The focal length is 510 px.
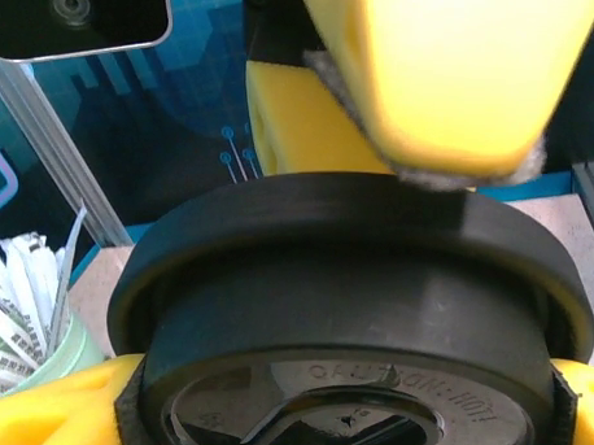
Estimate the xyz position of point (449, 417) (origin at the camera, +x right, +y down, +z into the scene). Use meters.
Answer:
(0.024, 0.030, 0.077)

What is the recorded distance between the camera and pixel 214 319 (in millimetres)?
66

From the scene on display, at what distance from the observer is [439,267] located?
65 mm

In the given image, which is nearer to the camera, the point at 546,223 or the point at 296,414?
the point at 296,414

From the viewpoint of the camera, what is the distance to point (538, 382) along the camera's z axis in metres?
0.069

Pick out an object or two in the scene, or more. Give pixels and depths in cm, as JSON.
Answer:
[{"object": "black lid", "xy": [353, 322], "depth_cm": 5.9}]

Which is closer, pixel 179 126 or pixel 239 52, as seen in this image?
pixel 239 52

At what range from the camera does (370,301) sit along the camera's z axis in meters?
0.061

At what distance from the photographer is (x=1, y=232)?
0.718 metres

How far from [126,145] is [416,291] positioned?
0.780m

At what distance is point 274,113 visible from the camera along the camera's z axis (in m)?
0.097

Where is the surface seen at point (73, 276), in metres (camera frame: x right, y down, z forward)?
(-0.340, 0.083, 0.802)

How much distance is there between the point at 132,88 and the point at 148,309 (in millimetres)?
697

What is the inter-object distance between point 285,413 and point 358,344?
26 mm

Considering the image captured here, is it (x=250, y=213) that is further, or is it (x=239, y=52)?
(x=239, y=52)

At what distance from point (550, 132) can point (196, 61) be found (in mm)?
473

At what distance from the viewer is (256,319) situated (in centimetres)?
6.2

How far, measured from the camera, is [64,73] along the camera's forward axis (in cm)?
72.7
